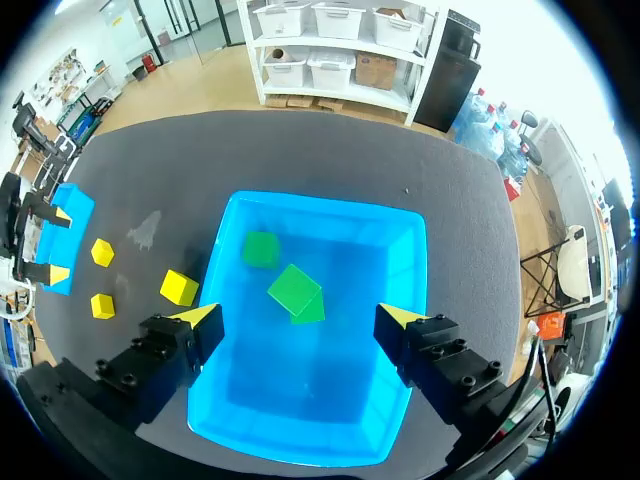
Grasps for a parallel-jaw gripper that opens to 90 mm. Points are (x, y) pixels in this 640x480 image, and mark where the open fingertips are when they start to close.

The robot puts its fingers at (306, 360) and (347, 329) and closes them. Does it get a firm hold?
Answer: No

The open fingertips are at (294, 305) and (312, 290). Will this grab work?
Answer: No

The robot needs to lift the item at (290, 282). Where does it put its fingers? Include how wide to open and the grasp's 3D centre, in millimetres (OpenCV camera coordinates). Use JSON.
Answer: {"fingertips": [[275, 273], [321, 311]], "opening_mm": 52, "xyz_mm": [-8, 51, 176]}

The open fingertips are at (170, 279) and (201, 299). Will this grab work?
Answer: Yes

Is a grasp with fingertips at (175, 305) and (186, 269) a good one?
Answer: Yes

